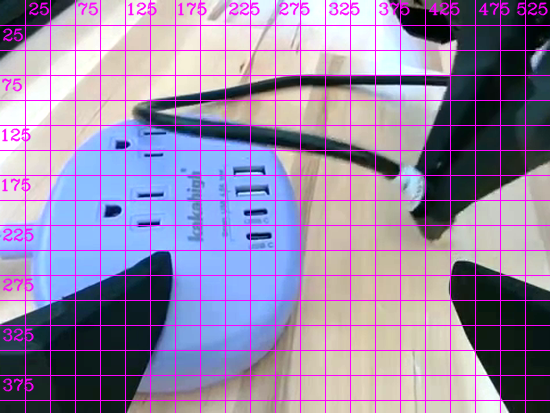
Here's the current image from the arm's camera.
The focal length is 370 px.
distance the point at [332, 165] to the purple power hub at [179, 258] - 10 cm
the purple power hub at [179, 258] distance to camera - 12 cm
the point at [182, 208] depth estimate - 13 cm
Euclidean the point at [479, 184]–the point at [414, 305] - 5 cm
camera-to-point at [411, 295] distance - 15 cm
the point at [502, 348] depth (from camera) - 8 cm
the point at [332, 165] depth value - 19 cm
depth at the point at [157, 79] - 22 cm
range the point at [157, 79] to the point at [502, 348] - 22 cm
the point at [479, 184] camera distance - 13 cm
